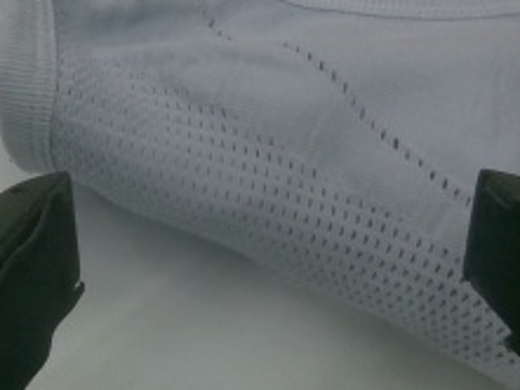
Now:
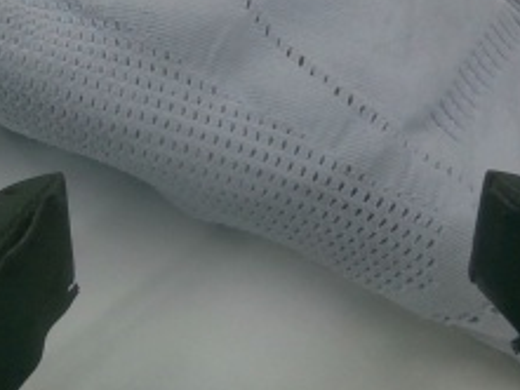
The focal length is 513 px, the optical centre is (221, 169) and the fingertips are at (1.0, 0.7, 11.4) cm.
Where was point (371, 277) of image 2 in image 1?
[459, 349]
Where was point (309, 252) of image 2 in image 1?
[399, 324]
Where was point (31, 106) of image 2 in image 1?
[147, 192]
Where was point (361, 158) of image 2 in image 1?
[457, 242]
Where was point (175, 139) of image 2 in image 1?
[280, 222]
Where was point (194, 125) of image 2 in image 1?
[298, 209]
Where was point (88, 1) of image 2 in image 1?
[194, 87]
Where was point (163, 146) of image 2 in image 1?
[269, 229]
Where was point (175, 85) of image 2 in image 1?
[279, 170]
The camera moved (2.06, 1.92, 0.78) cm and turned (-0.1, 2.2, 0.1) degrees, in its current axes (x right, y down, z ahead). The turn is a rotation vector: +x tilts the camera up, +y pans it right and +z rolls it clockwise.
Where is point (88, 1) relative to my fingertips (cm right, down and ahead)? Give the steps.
In image 1: (194, 87)
Lens distortion: small
Without the rotation = (194, 87) rotated by (0.1, -2.2, -0.1) degrees = (174, 86)
Parallax in x = 174 − 88 = 86 px
Pixels from centre = 174 − 221 = -47 px
Depth = (focal length × move right − pixels from centre × move ahead) / parallax = (513 × 2.06 − (-47) × 0.78) / 86 = (1056.78 − (-36.66)) / 86 = 1093.44 / 86 = 12.7 cm
Right of the camera = (x − centre x) × depth / focal length = (88 − 221) × 12.7 / 513 = -3.3 cm
Down from the camera = (y − centre y) × depth / focal length = (1 − 169) × 12.7 / 513 = -4.2 cm
From the fingertips = (right, down, depth) − fingertips = (-3.3, -4.2, 12.7) − (1.0, 0.7, 11.4) = (-4.3, -4.9, 1.3) cm
Between the fingers? no
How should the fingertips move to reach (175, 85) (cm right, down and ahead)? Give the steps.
In image 1: (279, 170)
Lens distortion: small
Without the rotation = (279, 170) rotated by (0.1, -2.2, -0.1) degrees = (259, 169)
Parallax in x = 259 − 175 = 84 px
Pixels from centre = 259 − 221 = 38 px
Depth = (focal length × move right − pixels from centre × move ahead) / parallax = (513 × 2.06 − 38 × 0.78) / 84 = (1056.78 − 29.64) / 84 = 1027.14 / 84 = 12.2 cm
Right of the camera = (x − centre x) × depth / focal length = (175 − 221) × 12.2 / 513 = -1.1 cm
Down from the camera = (y − centre y) × depth / focal length = (85 − 169) × 12.2 / 513 = -2.0 cm
From the fingertips = (right, down, depth) − fingertips = (-1.1, -2.0, 12.2) − (1.0, 0.7, 11.4) = (-2.1, -2.7, 0.8) cm
Between the fingers? no
